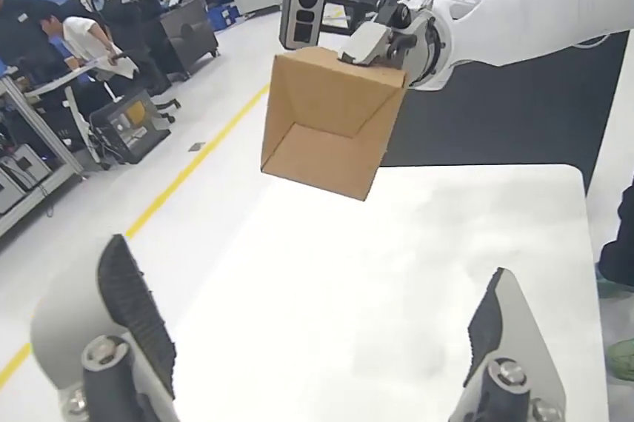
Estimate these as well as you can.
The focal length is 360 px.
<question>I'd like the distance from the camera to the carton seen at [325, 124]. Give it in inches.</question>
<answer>~9.2 in.</answer>
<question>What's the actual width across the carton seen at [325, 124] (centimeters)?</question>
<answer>~8.4 cm.</answer>
